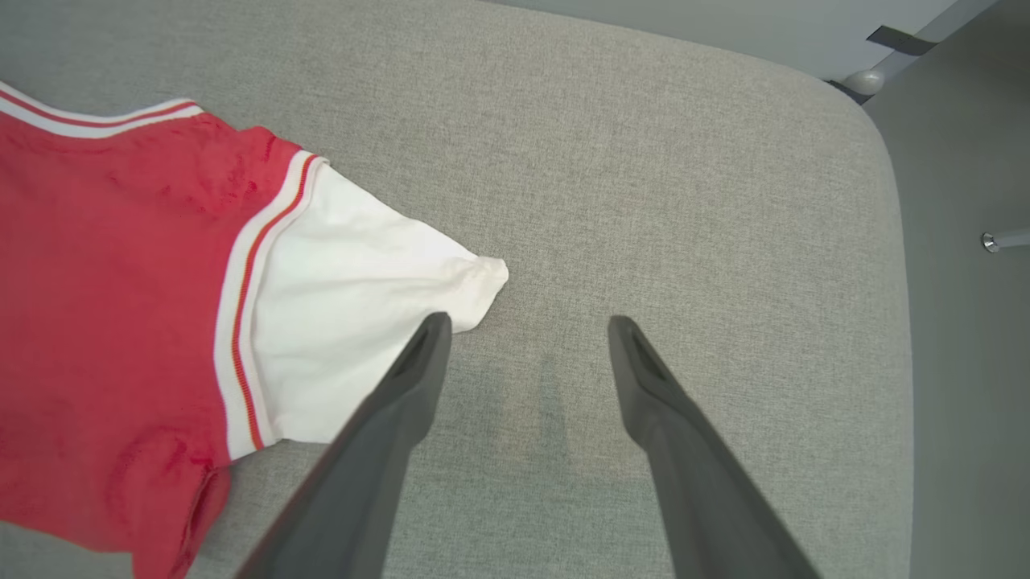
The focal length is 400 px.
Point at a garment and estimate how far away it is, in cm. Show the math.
Pixel: (191, 252)
Endpoints: (97, 549), (273, 134)
Size in the image = sqrt((273 - 97)^2 + (549 - 134)^2) = 451 px
Real size: about 20.9 cm
Distance from the camera = focal length * real size / size in the image = 400 * 20.9 / 451 = 18.5 cm
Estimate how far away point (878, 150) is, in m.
0.28
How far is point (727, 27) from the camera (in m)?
0.41
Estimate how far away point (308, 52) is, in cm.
23.9
